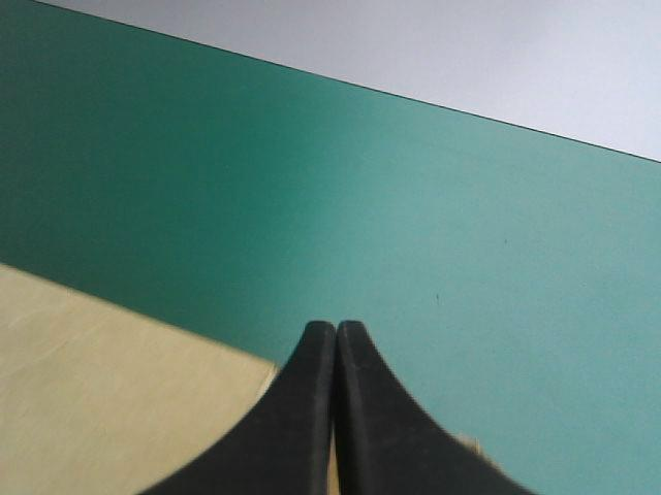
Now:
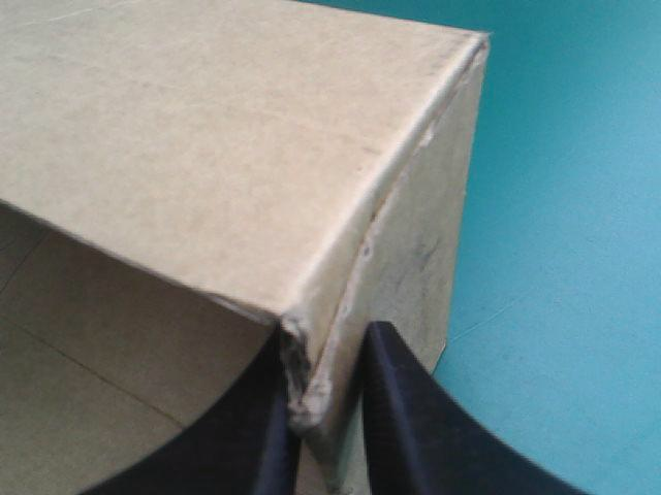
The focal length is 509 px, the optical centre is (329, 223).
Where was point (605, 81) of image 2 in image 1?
[379, 186]
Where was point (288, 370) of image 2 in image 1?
on the gripper
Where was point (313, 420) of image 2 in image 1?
out of view
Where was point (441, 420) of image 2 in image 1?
on the gripper
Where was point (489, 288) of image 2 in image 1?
hidden
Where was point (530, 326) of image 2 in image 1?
hidden
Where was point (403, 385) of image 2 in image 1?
on the gripper
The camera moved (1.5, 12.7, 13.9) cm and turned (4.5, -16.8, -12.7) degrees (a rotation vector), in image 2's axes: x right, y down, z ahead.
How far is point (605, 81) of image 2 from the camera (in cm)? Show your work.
In image 1: (379, 186)
Lens distortion: small
Corrected for the turn = (379, 186) rotated by (-4.5, 16.8, 12.7) degrees = (541, 255)
Shift in y = 255 - 81 = 174 px
Pixels from centre = 255 - 223 = 32 px
Depth = (focal length · move down - pixels from centre · move ahead) / shift = (509 · 12.7 - 32 · 13.9) / 174 = (6464.3 - 444.8) / 174 = 6019.5 / 174 = 34.6 cm
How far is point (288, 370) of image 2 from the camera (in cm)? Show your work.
In image 1: it moves with the camera, so can't triangulate
Depth ≈ 8.7 cm
